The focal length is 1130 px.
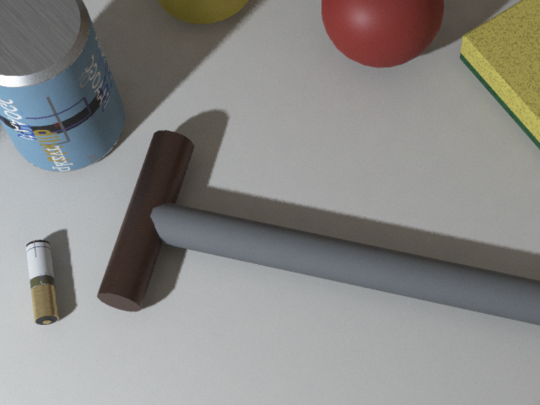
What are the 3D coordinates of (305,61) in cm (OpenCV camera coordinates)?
(2.3, -9.2, 74.2)

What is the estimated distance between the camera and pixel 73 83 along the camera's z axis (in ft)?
2.105

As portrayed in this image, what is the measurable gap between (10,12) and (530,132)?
319 mm

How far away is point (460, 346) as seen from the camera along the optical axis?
0.649m

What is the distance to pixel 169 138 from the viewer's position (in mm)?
694

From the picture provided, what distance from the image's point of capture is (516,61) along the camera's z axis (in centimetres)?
70.0

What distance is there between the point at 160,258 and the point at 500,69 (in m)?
0.239

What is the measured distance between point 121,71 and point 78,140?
0.081 meters

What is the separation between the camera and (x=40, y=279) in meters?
0.673

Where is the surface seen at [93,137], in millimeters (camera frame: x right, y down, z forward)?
(-108, -39, 694)

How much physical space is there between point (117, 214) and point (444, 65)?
230 millimetres

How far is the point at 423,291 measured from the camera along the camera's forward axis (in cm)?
64.5

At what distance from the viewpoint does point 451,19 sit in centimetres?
74.7

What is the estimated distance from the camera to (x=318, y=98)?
2.391ft

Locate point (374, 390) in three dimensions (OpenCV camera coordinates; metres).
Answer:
(0.059, 0.106, 0.642)

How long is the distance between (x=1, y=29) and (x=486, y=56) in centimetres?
29.3

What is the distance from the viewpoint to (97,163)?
0.721 meters
